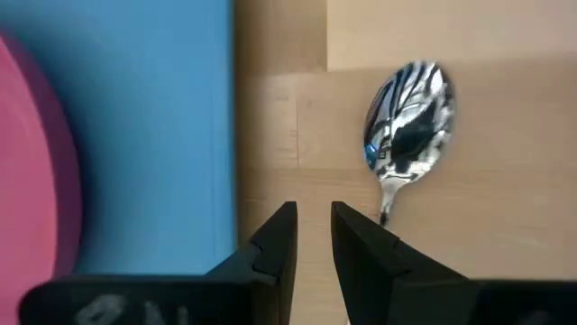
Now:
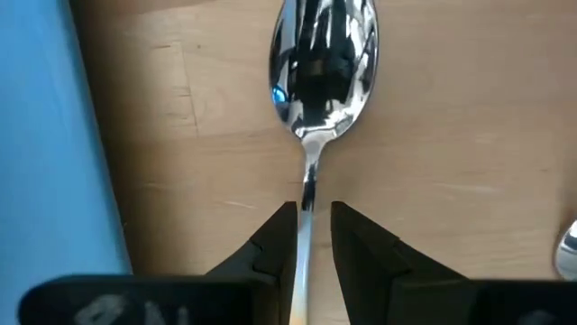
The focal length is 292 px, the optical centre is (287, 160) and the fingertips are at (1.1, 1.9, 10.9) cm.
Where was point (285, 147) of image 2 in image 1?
[368, 186]
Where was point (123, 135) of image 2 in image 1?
[242, 160]
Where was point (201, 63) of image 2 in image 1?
[309, 114]
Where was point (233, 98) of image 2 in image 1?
[330, 142]
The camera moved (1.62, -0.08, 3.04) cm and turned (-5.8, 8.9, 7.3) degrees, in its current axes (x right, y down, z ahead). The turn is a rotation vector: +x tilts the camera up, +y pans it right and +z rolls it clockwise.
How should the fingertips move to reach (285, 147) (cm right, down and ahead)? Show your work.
In image 1: (368, 186)
Lens distortion: small
With the camera's turn undone = (368, 186) rotated by (5.8, -8.9, -7.3) degrees = (321, 149)
Disparity in x = 321 - 285 = 36 px
Pixels from centre = 321 - 287 = 34 px
Depth = (focal length * move right - pixels from centre * move ahead) / disparity = (292 * 1.62 - 34 * 3.04) / 36 = (473.04 - 103.36) / 36 = 369.68 / 36 = 10.3 cm
Right of the camera = (x - centre x) * depth / focal length = (285 - 287) * 10.3 / 292 = -0.1 cm
Down from the camera = (y - centre y) * depth / focal length = (147 - 160) * 10.3 / 292 = -0.5 cm
Offset = (right, down, depth) - fingertips = (-0.1, -0.5, 10.3) - (1.1, 1.9, 10.9) = (-1.2, -2.4, -0.6) cm
Between the fingers? no
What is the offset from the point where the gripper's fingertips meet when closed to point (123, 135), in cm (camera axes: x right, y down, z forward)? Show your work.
In image 1: (242, 160)
Lens distortion: small
With the camera's turn undone = (242, 160) rotated by (5.8, -8.9, -7.3) degrees = (192, 139)
Disparity in x = 192 - 123 = 69 px
Pixels from centre = 192 - 287 = -95 px
Depth = (focal length * move right - pixels from centre * move ahead) / disparity = (292 * 1.62 - (-95) * 3.04) / 69 = (473.04 - (-288.8)) / 69 = 761.84 / 69 = 11.0 cm
Right of the camera = (x - centre x) * depth / focal length = (123 - 287) * 11.0 / 292 = -6.2 cm
Down from the camera = (y - centre y) * depth / focal length = (135 - 160) * 11.0 / 292 = -0.9 cm
Offset = (right, down, depth) - fingertips = (-6.2, -0.9, 11.0) - (1.1, 1.9, 10.9) = (-7.3, -2.8, 0.1) cm
Between the fingers? no
